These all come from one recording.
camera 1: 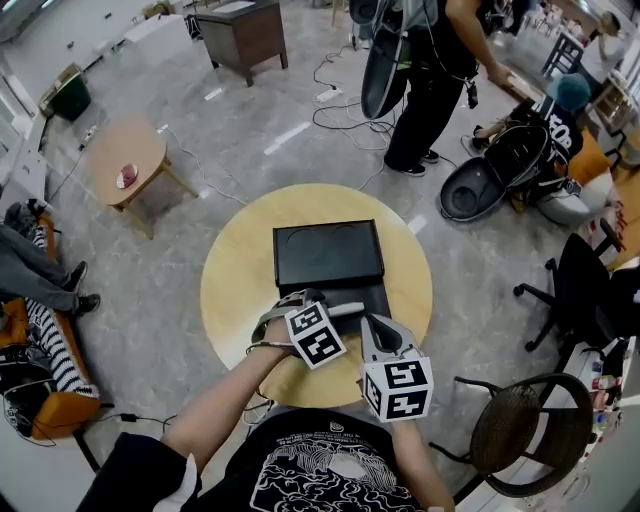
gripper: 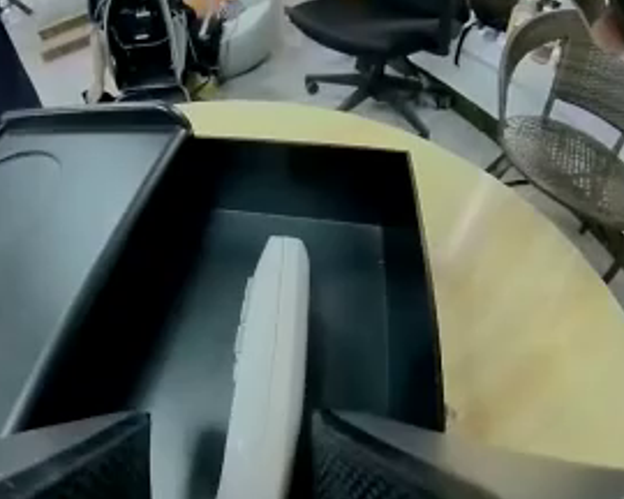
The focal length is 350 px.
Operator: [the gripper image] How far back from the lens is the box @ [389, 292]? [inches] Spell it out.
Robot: Seven inches.
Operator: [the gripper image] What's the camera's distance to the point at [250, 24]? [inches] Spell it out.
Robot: Sixty-three inches.
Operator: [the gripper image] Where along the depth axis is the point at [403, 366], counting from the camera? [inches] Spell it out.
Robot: Six inches.
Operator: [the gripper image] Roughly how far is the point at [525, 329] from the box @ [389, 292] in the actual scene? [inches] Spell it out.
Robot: Three inches.
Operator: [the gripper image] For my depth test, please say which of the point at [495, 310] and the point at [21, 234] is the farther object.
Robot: The point at [495, 310].
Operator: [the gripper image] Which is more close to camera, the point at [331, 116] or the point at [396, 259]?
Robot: The point at [396, 259].
